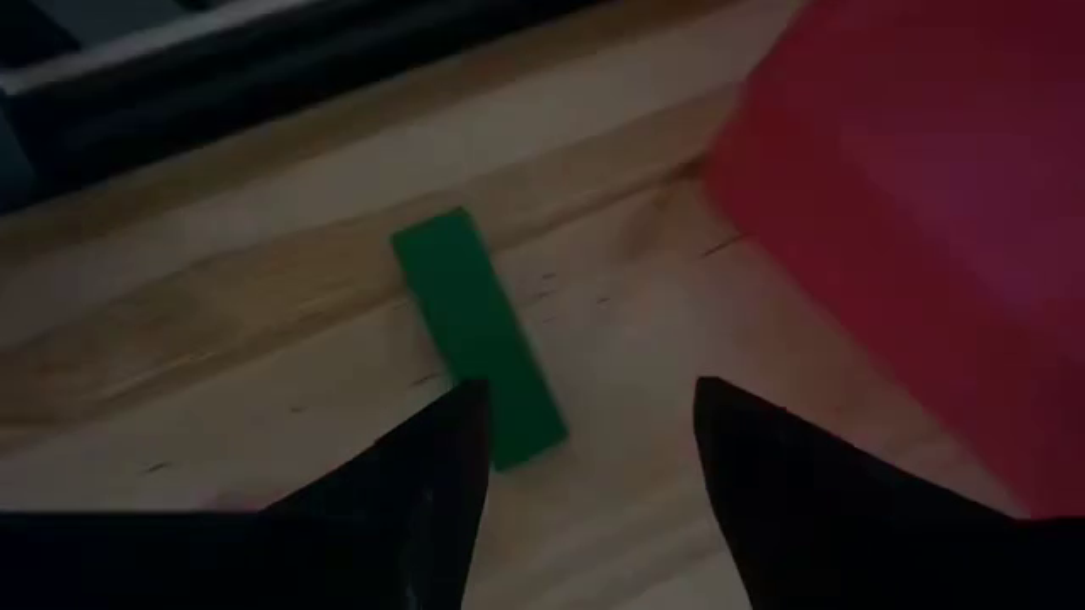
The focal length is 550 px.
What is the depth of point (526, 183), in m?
0.174
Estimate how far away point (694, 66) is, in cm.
18.6
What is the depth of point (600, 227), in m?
0.175
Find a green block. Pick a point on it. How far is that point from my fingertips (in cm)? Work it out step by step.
Where the fingertips would meet: pixel (597, 405), depth ≈ 11.0 cm
Green block: pixel (468, 314), depth ≈ 15.4 cm
Ahead = object depth - fingertip depth = 15.4 - 11.0 = 4.4 cm
Right of the fingertips ≈ -3.2 cm
Down from the fingertips ≈ -1.8 cm
Distance = √(ahead² + right² + down²) = √(4.4² + (-3.2)² + (-1.8)²) = 5.7 cm
